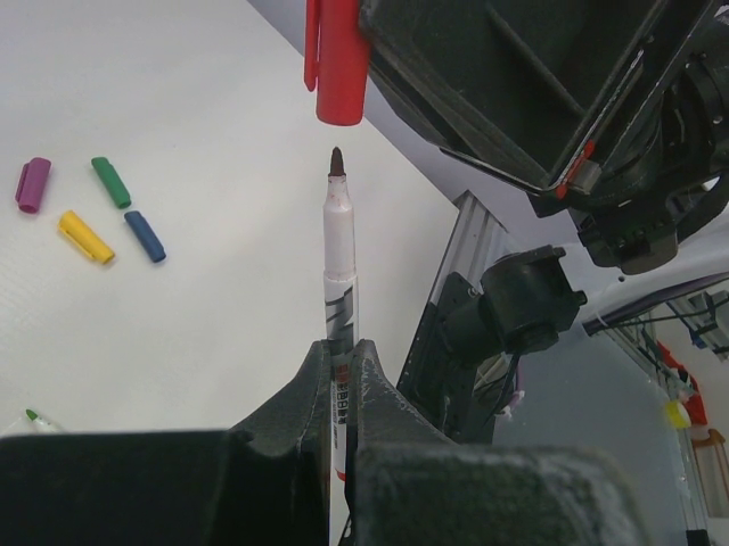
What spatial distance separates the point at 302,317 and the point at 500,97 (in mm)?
304

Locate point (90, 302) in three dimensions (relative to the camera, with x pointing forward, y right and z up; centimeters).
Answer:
(29.0, -18.5, -1.7)

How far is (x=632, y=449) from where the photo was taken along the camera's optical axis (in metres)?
0.66

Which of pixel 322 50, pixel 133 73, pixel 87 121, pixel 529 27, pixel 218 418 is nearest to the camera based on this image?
pixel 322 50

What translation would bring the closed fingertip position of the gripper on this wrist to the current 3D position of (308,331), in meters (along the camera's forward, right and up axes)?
(0.242, -0.047, -0.023)

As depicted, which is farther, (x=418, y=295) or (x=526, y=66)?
(x=418, y=295)

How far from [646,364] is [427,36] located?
95.2 cm

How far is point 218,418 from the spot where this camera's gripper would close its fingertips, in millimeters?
199

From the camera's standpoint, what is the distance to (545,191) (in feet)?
0.45

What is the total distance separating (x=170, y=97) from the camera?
1.378 feet

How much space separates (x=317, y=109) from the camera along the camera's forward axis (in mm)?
102

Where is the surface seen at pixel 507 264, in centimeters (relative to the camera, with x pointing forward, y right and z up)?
(41.3, 12.8, 1.2)

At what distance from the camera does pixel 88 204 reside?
1.053 ft

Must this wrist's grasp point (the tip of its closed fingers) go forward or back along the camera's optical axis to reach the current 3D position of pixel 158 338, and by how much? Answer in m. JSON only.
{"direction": "forward", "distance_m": 0.158}

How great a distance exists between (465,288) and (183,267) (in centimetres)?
34.4

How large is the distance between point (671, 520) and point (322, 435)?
78.3cm

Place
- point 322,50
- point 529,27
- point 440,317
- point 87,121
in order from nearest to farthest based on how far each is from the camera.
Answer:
1. point 322,50
2. point 529,27
3. point 87,121
4. point 440,317

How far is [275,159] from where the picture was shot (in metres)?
0.47

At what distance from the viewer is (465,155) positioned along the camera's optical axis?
0.510 feet

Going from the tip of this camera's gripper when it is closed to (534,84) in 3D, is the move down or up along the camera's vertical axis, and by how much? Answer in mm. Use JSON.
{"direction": "up", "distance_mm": 78}

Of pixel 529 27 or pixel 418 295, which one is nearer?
pixel 529 27

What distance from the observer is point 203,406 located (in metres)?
0.30

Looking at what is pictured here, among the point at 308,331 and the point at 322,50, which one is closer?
the point at 322,50

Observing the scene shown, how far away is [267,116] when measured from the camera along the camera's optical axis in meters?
0.50

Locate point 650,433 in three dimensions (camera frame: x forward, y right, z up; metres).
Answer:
(0.732, 0.469, -0.263)

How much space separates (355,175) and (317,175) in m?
0.07

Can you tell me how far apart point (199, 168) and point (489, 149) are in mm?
340
